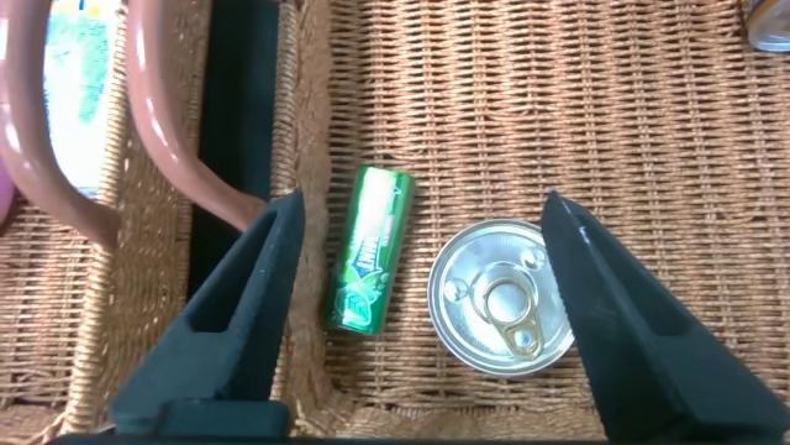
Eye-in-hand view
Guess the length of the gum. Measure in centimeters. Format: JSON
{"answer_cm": 8.3}
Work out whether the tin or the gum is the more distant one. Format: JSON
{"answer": "gum"}
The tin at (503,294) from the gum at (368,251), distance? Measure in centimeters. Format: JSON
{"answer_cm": 6.9}
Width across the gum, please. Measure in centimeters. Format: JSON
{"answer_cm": 2.9}
